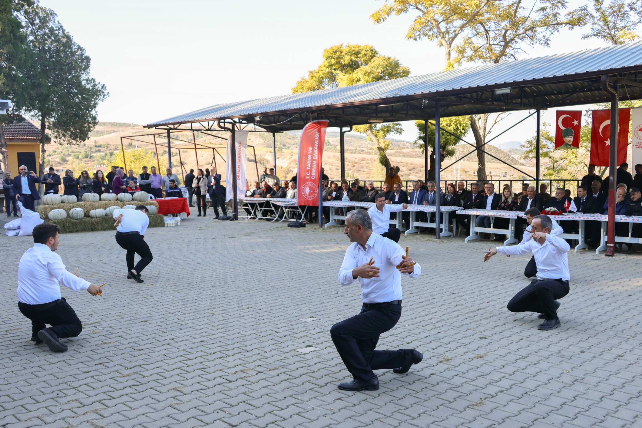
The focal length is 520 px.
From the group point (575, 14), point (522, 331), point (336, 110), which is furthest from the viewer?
point (575, 14)

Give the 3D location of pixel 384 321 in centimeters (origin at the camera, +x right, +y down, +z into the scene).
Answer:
(51, 87, 424)

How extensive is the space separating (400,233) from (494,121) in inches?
575

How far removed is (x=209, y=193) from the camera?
21.4m

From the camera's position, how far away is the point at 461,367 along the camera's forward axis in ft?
15.9

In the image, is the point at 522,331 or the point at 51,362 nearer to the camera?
the point at 51,362

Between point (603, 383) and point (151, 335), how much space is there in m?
4.52

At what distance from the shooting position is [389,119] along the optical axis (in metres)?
18.9

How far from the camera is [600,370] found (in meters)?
4.74

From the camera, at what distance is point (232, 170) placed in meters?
18.8

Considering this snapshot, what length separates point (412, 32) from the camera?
25028 millimetres

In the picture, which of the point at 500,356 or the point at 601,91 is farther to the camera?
the point at 601,91

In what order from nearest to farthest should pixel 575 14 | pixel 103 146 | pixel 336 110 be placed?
pixel 336 110 → pixel 575 14 → pixel 103 146

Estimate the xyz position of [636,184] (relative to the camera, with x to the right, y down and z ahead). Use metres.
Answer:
(7.61, -0.72, 12.93)

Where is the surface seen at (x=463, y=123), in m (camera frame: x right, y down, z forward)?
(6.24, -4.01, 23.08)

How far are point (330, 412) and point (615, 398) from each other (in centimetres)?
223

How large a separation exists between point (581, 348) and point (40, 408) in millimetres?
4971

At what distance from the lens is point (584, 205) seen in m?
12.1

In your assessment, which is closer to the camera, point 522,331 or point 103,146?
point 522,331

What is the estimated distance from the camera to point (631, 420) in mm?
3796

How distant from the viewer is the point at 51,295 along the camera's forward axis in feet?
17.6

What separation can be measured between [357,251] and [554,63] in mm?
10023

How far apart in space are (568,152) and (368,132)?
34.2ft
